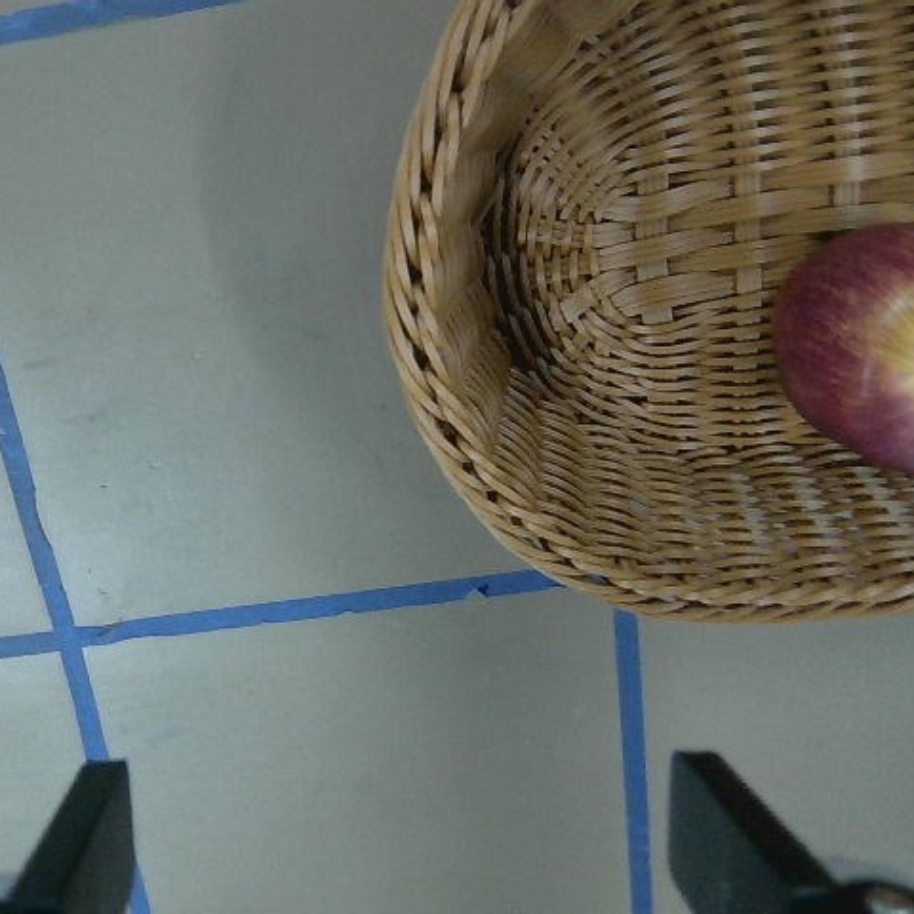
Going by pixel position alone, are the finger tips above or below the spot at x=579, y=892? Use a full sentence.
In the image, the finger tips are above the spot at x=579, y=892.
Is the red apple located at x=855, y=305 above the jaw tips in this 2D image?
Yes.
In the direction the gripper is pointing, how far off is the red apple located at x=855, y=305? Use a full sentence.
Looking down the gripper's axis, the fingertips are behind the red apple located at x=855, y=305 by 122 millimeters.
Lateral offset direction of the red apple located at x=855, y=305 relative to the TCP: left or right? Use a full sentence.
From the hand's current position, the red apple located at x=855, y=305 is to the right.
